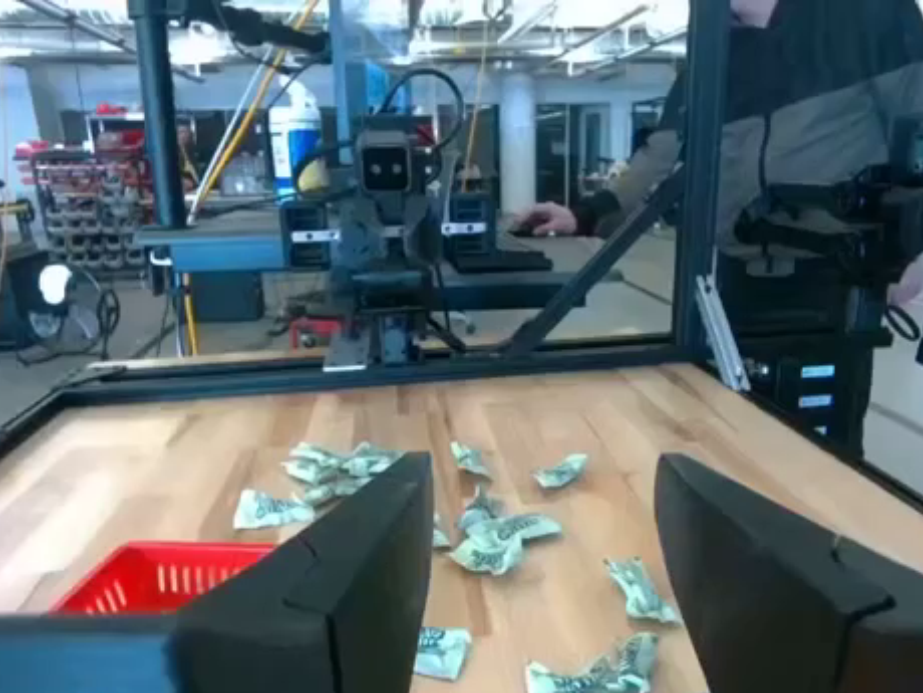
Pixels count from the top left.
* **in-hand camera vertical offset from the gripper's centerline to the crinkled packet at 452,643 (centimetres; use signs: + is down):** 16.5
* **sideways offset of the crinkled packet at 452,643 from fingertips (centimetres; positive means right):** -2.7
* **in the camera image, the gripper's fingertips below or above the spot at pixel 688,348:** below
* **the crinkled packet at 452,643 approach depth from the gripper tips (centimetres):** 13.9
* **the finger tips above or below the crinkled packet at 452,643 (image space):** above
